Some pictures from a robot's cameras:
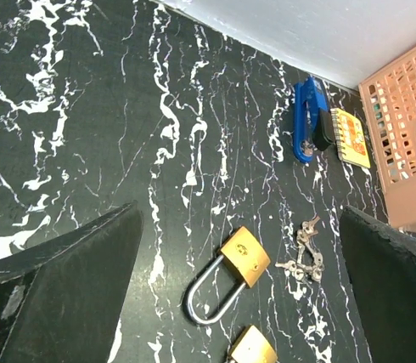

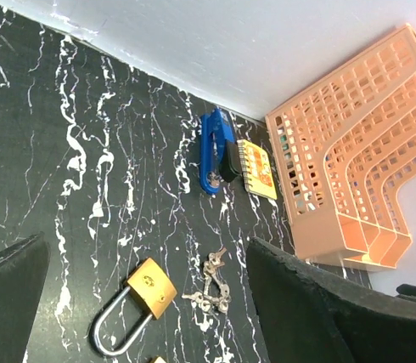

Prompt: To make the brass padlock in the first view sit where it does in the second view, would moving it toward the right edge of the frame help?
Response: no

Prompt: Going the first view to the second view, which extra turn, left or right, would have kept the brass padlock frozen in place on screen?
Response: left

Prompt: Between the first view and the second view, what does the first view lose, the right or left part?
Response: right

